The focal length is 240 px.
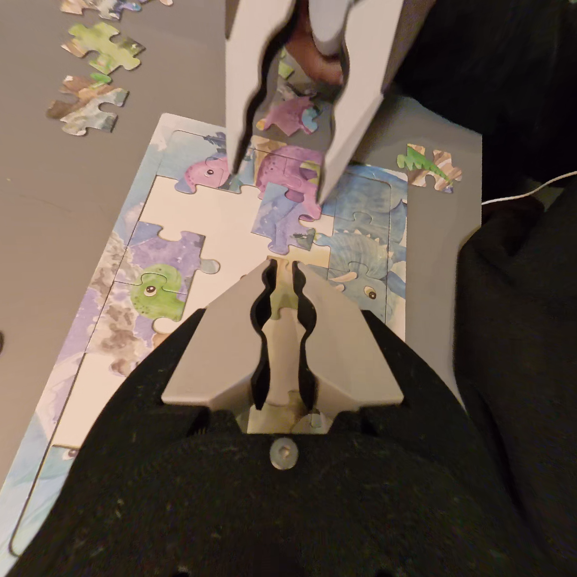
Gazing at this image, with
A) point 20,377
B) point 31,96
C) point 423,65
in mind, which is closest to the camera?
point 20,377

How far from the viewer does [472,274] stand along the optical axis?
7.32 inches

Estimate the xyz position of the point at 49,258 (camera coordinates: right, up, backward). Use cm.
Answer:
(-15.4, 1.9, -15.6)

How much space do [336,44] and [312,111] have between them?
0.222ft

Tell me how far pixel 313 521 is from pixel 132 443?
0.139 ft

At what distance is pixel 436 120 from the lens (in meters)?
0.244

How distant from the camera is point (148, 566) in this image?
3.7cm

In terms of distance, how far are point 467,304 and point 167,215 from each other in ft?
0.758

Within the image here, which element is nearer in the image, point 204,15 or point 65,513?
point 65,513

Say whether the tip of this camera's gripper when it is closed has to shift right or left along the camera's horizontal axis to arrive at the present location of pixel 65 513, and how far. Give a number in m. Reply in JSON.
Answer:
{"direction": "left", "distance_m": 0.041}

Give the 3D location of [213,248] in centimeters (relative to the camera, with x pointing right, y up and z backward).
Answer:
(-5.4, 2.9, -17.5)

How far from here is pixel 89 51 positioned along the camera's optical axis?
0.674 ft

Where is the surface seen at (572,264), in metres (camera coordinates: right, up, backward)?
(0.175, 0.015, -0.149)

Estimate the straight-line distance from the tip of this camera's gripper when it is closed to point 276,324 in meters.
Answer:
0.042

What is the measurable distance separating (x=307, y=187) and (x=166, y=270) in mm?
127

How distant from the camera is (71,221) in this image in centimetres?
16.4

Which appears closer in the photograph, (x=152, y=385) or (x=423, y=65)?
(x=152, y=385)

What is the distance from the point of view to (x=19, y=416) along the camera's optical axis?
13.1 centimetres

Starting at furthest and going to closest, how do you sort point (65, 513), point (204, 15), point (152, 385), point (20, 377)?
1. point (204, 15)
2. point (20, 377)
3. point (152, 385)
4. point (65, 513)

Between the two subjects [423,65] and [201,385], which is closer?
[201,385]

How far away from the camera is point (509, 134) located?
0.768ft

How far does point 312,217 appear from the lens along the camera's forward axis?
19.3 cm

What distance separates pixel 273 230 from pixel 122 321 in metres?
0.118

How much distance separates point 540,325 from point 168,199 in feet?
0.868

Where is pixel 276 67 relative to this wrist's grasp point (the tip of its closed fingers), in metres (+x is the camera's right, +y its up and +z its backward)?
(-0.012, 0.198, -0.080)

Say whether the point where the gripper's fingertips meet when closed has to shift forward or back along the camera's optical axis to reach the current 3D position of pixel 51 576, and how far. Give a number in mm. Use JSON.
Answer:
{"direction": "back", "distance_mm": 116}

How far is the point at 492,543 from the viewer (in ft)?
0.130
